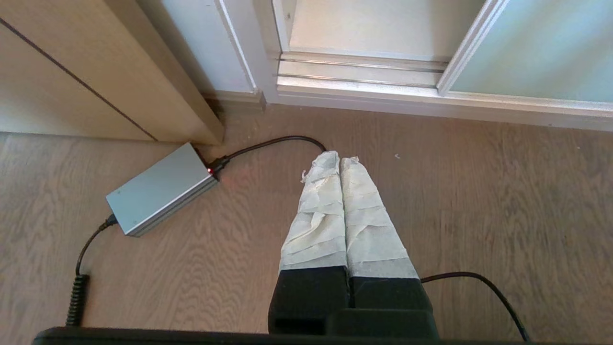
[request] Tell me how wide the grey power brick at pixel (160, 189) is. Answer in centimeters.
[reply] Roughly 10.9 centimeters.
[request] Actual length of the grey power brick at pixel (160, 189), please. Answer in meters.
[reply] Roughly 0.211 meters.
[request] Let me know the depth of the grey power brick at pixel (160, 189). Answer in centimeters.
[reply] Roughly 66.6 centimeters.
